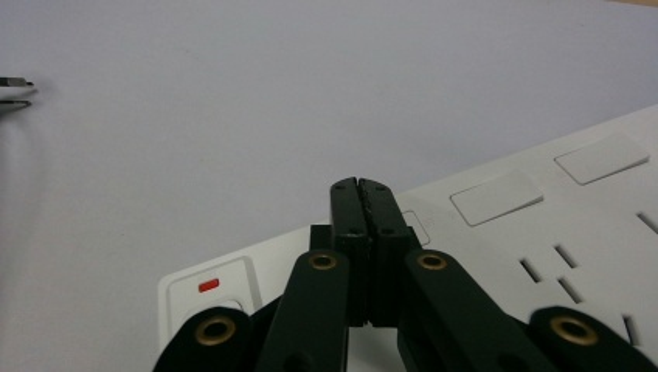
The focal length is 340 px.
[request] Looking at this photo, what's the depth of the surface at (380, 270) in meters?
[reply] approx. 0.075 m
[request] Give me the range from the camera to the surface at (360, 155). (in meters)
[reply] approx. 0.168 m
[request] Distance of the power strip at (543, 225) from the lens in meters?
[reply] approx. 0.110 m
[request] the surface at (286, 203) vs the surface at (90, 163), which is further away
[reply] the surface at (90, 163)
